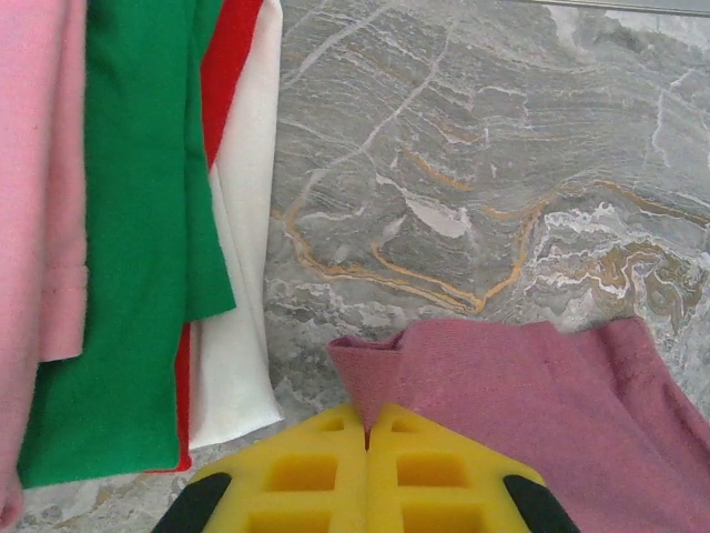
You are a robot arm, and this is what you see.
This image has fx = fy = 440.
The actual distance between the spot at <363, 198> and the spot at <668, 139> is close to 144 mm.
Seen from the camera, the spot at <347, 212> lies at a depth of 171 mm.
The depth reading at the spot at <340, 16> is 184 mm.
